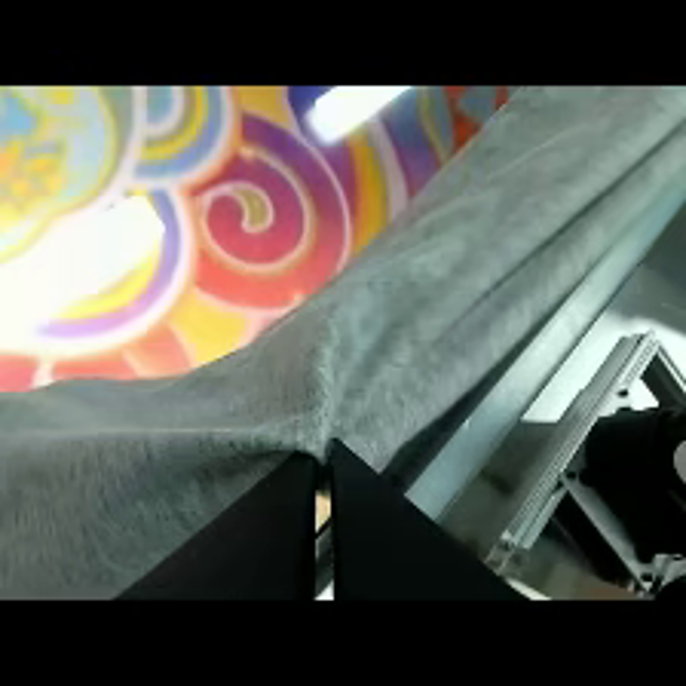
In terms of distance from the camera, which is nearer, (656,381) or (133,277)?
(133,277)

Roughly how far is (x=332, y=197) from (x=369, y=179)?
0.050 m

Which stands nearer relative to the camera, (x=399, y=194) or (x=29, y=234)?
(x=29, y=234)

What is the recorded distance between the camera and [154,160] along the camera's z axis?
0.582 meters

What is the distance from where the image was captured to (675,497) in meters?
0.632

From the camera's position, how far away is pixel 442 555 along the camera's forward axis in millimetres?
114

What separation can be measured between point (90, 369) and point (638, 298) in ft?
2.023

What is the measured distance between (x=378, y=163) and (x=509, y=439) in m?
0.288

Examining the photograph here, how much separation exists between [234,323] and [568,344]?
0.364 m

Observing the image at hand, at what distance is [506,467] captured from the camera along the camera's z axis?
2.190 feet

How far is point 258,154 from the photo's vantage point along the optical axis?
0.637 m

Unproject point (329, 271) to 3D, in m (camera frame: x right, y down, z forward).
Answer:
(0.008, -0.073, 0.642)

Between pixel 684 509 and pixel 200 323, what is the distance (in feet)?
1.445

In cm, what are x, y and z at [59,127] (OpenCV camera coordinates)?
(-19.5, -17.1, 55.1)

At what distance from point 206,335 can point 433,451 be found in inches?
8.67

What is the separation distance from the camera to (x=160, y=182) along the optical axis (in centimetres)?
57.9

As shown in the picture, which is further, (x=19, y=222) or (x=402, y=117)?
(x=402, y=117)

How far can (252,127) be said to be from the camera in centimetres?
63.8

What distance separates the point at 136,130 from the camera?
583mm

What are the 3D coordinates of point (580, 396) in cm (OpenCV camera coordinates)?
(26.3, 4.2, 74.3)

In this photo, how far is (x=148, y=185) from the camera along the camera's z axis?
573 mm
